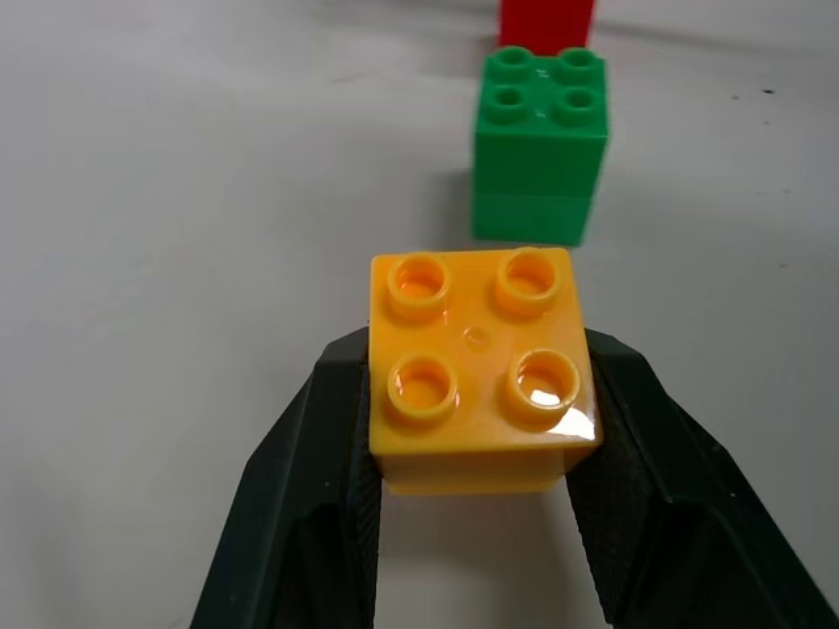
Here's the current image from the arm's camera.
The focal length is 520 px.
Can you estimate how wide the orange-yellow cube at [481, 387] actually is? Report lengths in mm. Just the number.
33
Can you tell how far the orange-yellow cube at [481, 387] is from the camera? Report lengths in mm. Just the number.
76
